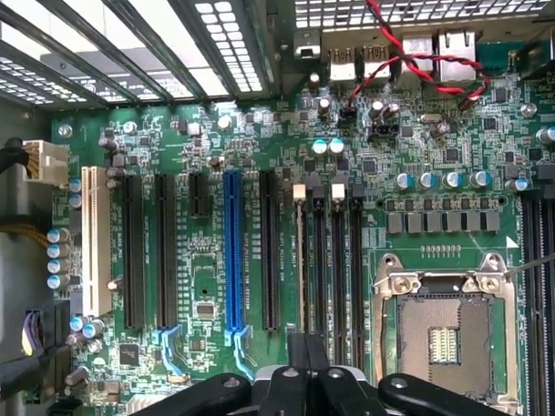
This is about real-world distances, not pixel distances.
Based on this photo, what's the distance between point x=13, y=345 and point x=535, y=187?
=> 0.302 m
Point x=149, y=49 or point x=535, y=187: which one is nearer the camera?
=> point x=149, y=49
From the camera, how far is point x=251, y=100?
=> 0.213 m
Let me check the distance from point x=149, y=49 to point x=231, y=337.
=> 0.147 m
